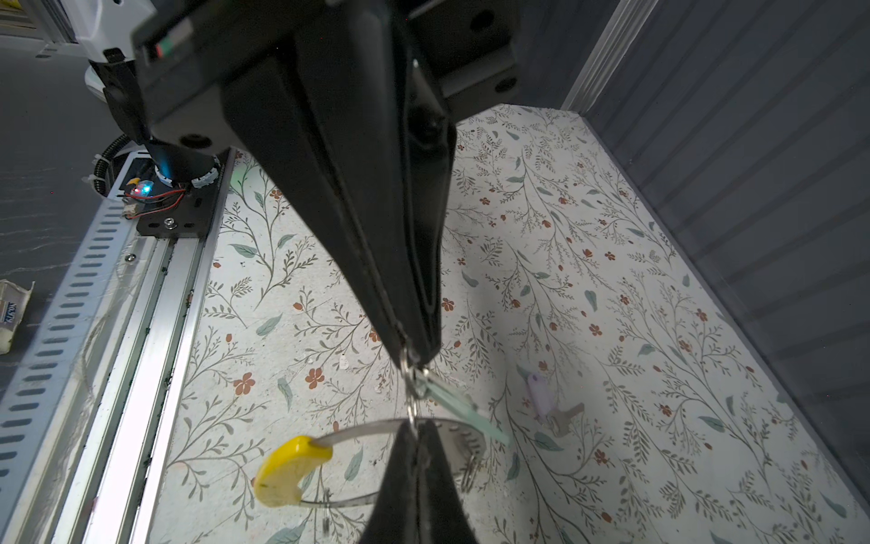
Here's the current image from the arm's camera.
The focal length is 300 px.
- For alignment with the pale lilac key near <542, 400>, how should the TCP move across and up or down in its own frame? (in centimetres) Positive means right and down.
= (13.7, 18.4)
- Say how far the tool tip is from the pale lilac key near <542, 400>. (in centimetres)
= 28.6
